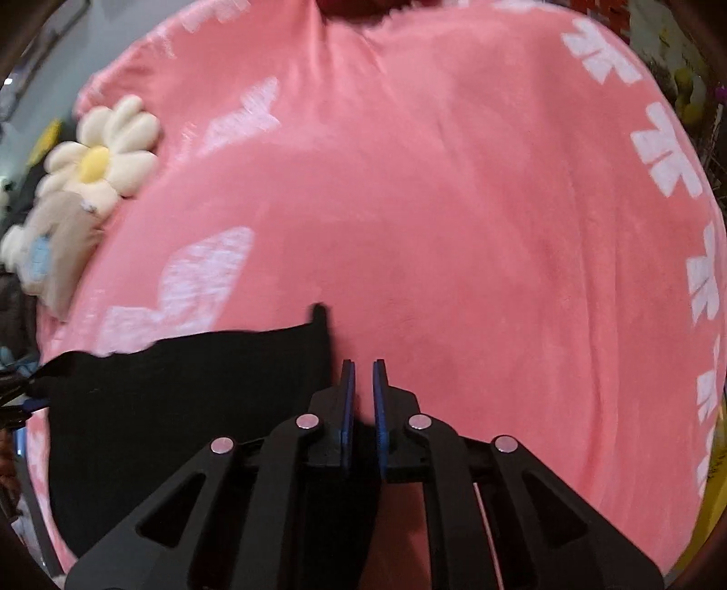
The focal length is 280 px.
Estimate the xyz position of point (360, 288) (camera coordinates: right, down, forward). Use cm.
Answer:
(-0.3, -0.3, 20.7)

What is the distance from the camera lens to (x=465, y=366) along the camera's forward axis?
0.166 meters

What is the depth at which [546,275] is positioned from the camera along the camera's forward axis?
0.204 meters

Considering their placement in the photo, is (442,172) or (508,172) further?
(442,172)

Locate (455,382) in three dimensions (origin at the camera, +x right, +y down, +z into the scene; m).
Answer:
(0.057, 0.055, 0.160)

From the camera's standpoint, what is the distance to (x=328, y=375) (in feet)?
0.539

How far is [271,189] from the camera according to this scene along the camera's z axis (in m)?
0.304

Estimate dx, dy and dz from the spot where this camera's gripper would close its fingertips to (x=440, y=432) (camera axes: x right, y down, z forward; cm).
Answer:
(2.2, 0.6, -5.5)

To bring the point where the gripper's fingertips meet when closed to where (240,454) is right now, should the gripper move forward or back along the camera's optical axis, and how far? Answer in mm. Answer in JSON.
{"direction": "back", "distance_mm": 63}

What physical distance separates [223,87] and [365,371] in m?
0.833

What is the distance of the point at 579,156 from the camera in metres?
0.192

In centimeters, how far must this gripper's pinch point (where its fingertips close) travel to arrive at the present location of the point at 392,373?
4.3

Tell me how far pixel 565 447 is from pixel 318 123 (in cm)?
55.2

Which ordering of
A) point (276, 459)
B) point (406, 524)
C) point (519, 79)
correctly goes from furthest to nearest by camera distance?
point (519, 79)
point (406, 524)
point (276, 459)

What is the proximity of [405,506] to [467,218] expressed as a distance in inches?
9.29

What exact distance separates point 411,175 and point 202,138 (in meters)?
0.612

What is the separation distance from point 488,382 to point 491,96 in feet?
0.971

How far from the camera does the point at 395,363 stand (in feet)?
0.561

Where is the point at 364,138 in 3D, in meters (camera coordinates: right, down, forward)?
(0.000, -0.225, 0.364)

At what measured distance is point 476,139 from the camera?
259mm

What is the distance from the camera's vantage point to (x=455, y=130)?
0.281 m

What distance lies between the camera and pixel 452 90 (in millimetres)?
272

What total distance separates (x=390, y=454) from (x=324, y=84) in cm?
67.5

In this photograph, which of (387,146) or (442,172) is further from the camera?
(387,146)

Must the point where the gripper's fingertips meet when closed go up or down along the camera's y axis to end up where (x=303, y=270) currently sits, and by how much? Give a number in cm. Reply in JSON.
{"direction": "up", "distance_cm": 5.5}

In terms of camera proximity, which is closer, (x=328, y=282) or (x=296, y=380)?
(x=296, y=380)

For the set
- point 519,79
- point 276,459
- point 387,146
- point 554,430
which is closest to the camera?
point 276,459
